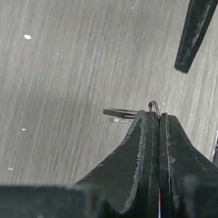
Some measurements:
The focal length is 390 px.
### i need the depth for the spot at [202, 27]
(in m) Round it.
0.13 m

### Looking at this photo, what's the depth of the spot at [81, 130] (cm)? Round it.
35 cm

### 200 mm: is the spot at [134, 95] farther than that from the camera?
yes

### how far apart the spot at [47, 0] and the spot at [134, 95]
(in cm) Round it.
11 cm

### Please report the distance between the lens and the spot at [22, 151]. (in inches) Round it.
14 in

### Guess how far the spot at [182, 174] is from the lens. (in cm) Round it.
8 cm

